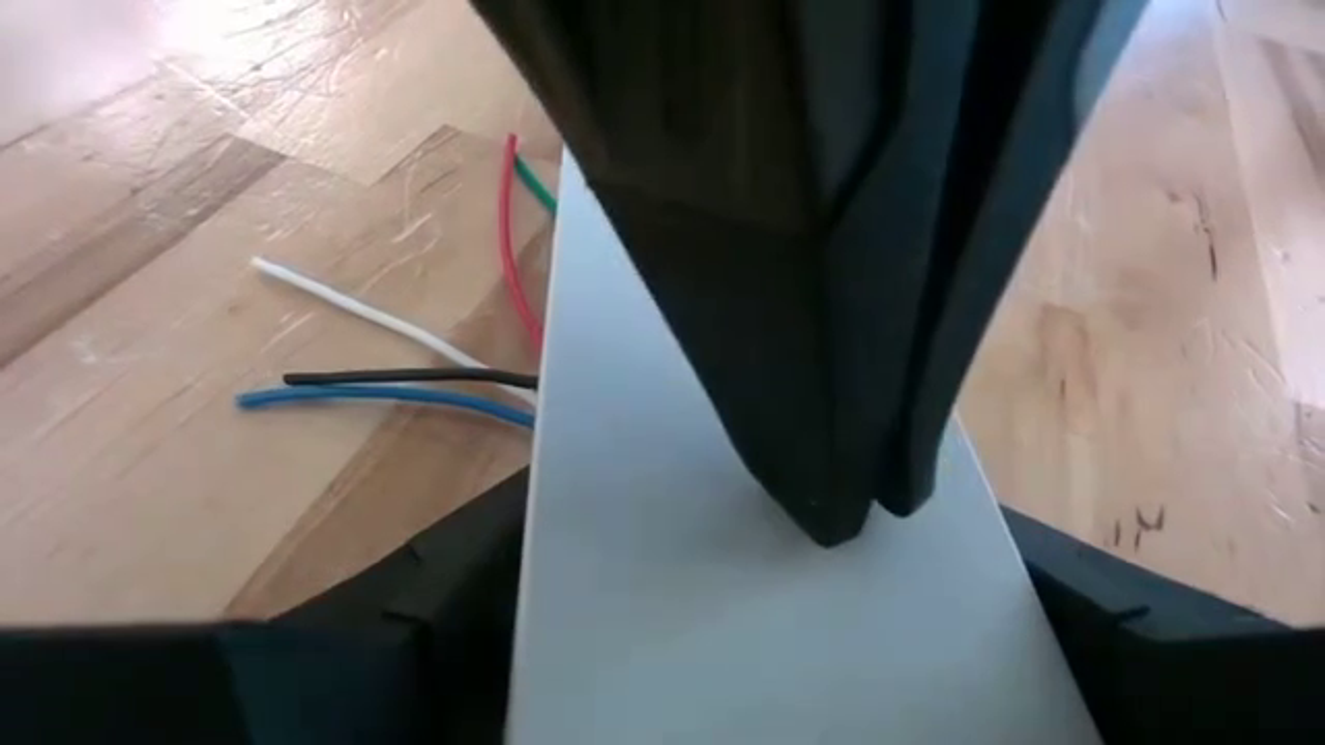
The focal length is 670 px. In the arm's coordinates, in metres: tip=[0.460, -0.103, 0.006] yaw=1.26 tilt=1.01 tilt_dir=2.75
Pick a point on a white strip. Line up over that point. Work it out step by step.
White strip: pixel (274, 270)
Spot straight below the gripper: (715, 528)
Gap right in the image ≈ -0.094 m
Gap up in the image ≈ 0.053 m
Image right, in the arm's axes = (cos(yaw), sin(yaw)) = (cos(1.26), sin(1.26)) = (0.306, 0.952)
Image up, in the arm's axes = (-sin(yaw), cos(yaw)) = (-0.952, 0.306)
Move = gap right * image right + gap up * image up = -0.094 * (0.306, 0.952) + 0.053 * (-0.952, 0.306) = (-0.079, -0.073) m
Target = tip + move = (0.460, -0.103) + (-0.079, -0.073) = (0.381, -0.176) m
Length of the move = sqrt((-0.079)^2 + (-0.073)^2) = 0.108 m
Lined up to begin with (within 0.02 m)? 0.108 >= 0.02, so no
